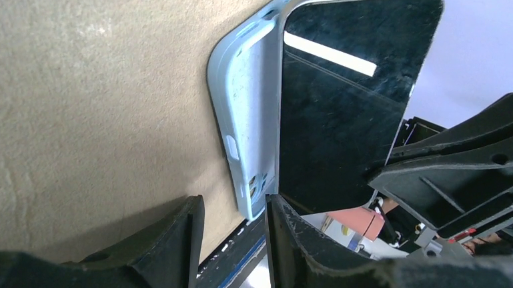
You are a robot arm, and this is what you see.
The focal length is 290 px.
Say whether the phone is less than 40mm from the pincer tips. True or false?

false

